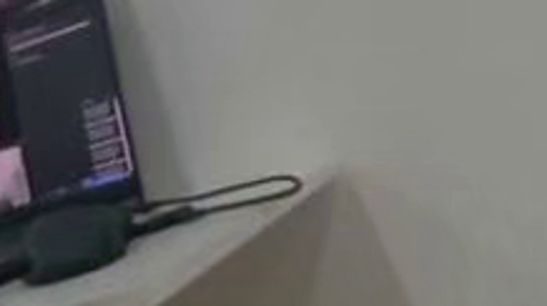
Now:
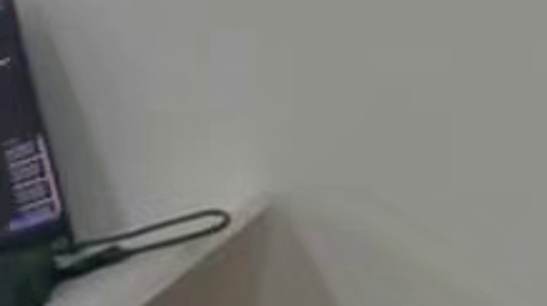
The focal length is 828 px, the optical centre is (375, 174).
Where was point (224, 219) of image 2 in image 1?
[295, 184]
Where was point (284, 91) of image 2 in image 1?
[355, 62]
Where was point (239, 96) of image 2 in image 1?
[310, 65]
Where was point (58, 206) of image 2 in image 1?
[131, 167]
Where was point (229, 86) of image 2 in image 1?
[301, 55]
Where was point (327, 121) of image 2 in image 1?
[396, 93]
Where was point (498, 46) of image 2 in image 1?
out of view
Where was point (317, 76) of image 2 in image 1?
[388, 48]
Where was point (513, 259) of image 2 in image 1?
out of view
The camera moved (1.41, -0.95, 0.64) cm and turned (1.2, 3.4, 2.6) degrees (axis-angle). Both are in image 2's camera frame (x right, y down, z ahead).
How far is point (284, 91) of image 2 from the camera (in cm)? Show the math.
In image 1: (355, 62)
Lens distortion: small
Without the rotation = (355, 62) rotated by (-1.2, -3.4, -2.6) degrees = (301, 81)
Parallax in x = 301 − 284 = 17 px
Pixels from centre = 301 − 375 = -74 px
Depth = (focal length × move right − pixels from centre × move ahead) / parallax = (828 × 1.41 − (-74) × 0.64) / 17 = (1167.48 − (-47.36)) / 17 = 1214.84 / 17 = 71.5 cm
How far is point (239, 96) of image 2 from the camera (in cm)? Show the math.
In image 1: (310, 65)
Lens distortion: small
Without the rotation = (310, 65) rotated by (-1.2, -3.4, -2.6) degrees = (256, 86)
Parallax in x = 256 − 239 = 17 px
Pixels from centre = 256 − 375 = -119 px
Depth = (focal length × move right − pixels from centre × move ahead) / parallax = (828 × 1.41 − (-119) × 0.64) / 17 = (1167.48 − (-76.16)) / 17 = 1243.64 / 17 = 73.2 cm
